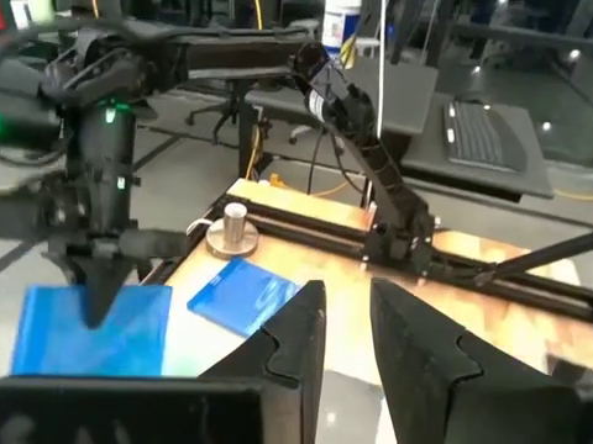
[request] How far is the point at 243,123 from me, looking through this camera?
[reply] 237.3 centimeters
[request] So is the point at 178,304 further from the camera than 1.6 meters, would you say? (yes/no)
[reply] No
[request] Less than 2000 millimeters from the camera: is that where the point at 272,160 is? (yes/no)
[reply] No
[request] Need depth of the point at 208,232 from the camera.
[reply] 78.0 centimeters
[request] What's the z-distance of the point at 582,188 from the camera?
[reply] 300.6 centimeters
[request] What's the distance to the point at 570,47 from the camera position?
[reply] 305.9 centimeters
